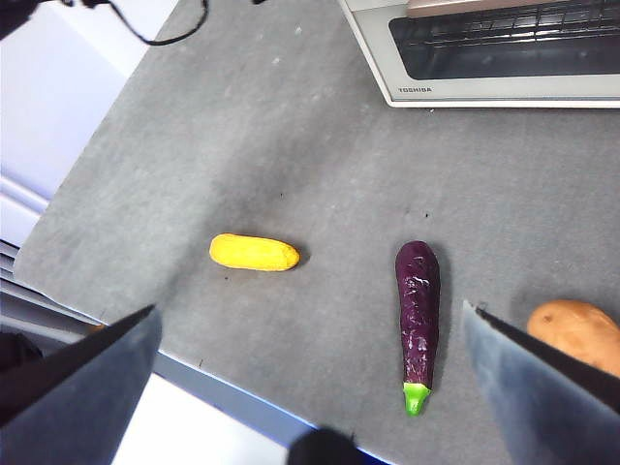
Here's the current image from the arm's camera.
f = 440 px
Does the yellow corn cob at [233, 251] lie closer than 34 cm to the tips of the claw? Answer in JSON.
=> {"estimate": false}
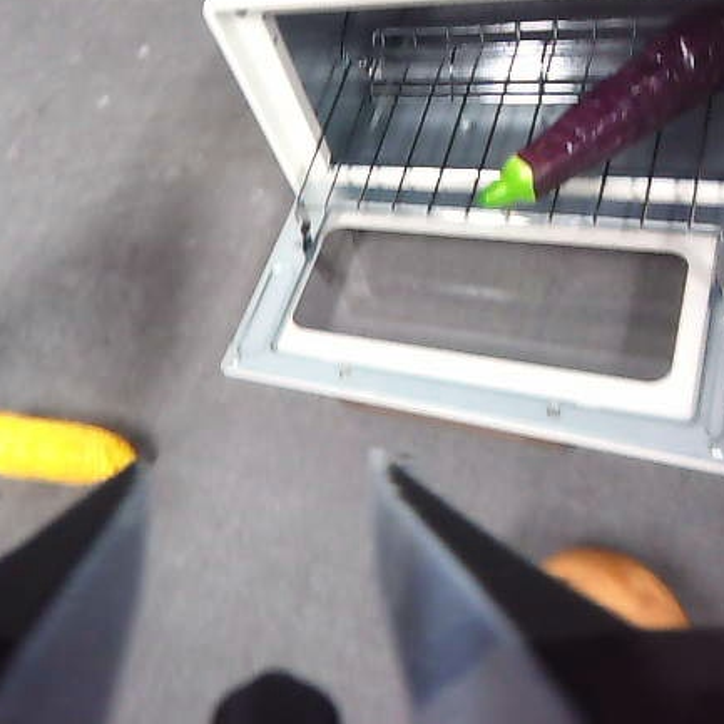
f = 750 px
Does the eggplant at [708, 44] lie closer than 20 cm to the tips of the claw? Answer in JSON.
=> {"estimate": false}
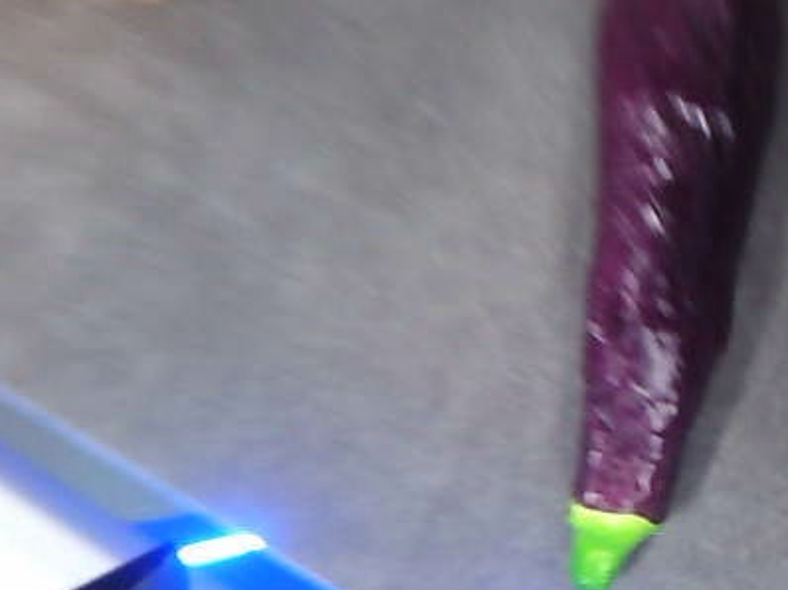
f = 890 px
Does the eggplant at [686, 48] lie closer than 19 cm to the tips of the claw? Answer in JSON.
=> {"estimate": true}
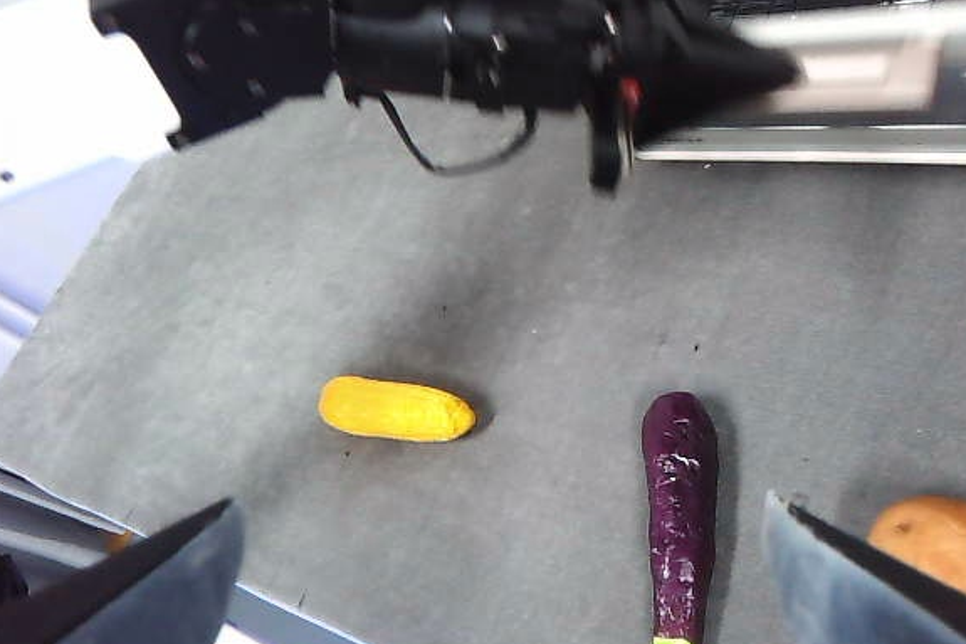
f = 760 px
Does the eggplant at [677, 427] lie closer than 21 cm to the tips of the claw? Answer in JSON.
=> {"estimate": false}
